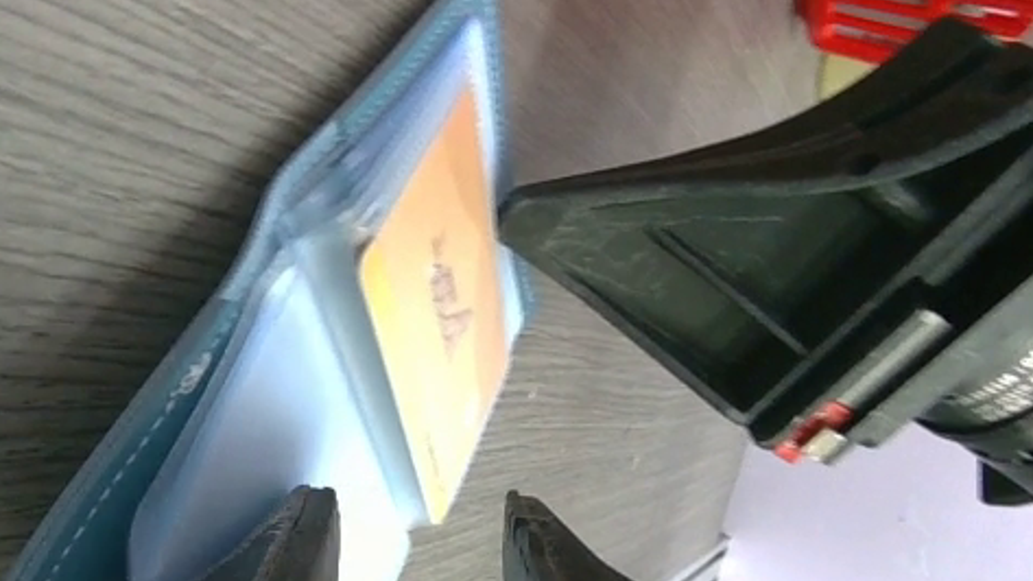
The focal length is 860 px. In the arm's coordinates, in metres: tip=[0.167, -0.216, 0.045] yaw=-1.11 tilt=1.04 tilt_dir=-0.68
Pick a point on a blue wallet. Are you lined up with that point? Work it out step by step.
Blue wallet: at (267, 402)
Spot straight below the gripper: (315, 471)
Gap right in the picture ≈ -0.010 m
Gap up in the picture ≈ 0.020 m
Picture right, in the arm's axes = (cos(yaw), sin(yaw)) = (cos(-1.11), sin(-1.11)) = (0.445, -0.896)
Picture up, in the arm's axes = (-sin(yaw), cos(yaw)) = (0.896, 0.445)
Move = gap right * picture right + gap up * picture up = -0.010 * (0.445, -0.896) + 0.020 * (0.896, 0.445) = (0.013, 0.018) m
New position = tip + move = (0.167, -0.216) + (0.013, 0.018) = (0.180, -0.198) m
Distance to move = sqrt(0.013^2 + 0.018^2) = 0.022 m
Lined up (within 0.02 m)? 0.022 >= 0.02, so no
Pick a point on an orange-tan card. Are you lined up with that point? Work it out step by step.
Orange-tan card: at (426, 269)
Spot straight below the gripper: (315, 471)
Gap right in the picture ≈ 0.037 m
Gap up in the picture ≈ 0.028 m
Picture right, in the arm's axes = (cos(yaw), sin(yaw)) = (cos(-1.11), sin(-1.11)) = (0.445, -0.896)
Picture up, in the arm's axes = (-sin(yaw), cos(yaw)) = (0.896, 0.445)
Move = gap right * picture right + gap up * picture up = 0.037 * (0.445, -0.896) + 0.028 * (0.896, 0.445) = (0.042, -0.021) m
New position = tip + move = (0.167, -0.216) + (0.042, -0.021) = (0.209, -0.237) m
Distance to move = sqrt(0.042^2 + (-0.021)^2) = 0.047 m
Lined up (within 0.02 m)? 0.047 >= 0.02, so no
